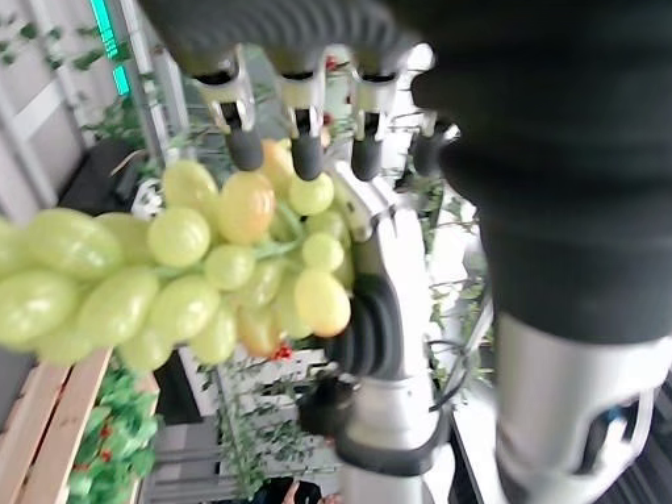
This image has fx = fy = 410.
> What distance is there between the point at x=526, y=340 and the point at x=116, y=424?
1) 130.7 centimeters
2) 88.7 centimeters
2)
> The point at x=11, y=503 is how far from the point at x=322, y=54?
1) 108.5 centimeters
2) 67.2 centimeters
2)
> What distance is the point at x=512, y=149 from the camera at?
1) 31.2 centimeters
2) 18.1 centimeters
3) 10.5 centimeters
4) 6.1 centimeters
4)
